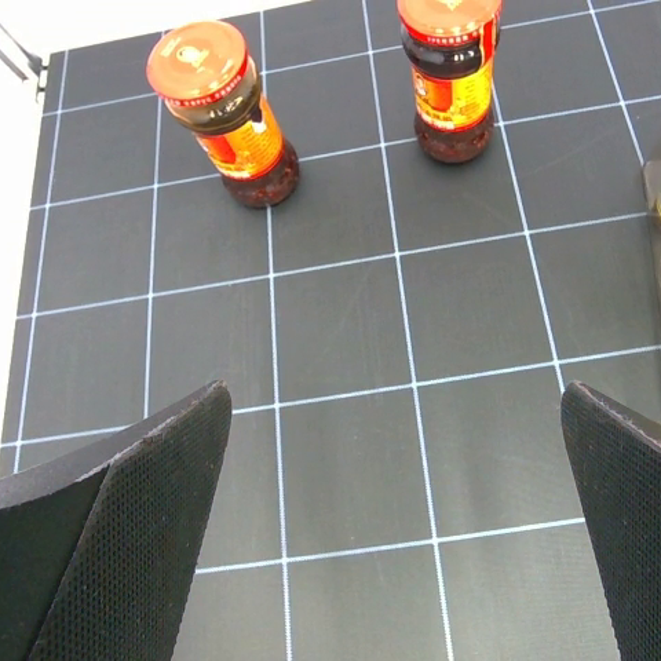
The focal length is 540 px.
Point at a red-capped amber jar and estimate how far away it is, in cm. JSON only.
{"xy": [200, 68], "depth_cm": 34.3}
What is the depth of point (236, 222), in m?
0.458
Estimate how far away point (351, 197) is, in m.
0.454
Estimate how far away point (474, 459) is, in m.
0.373
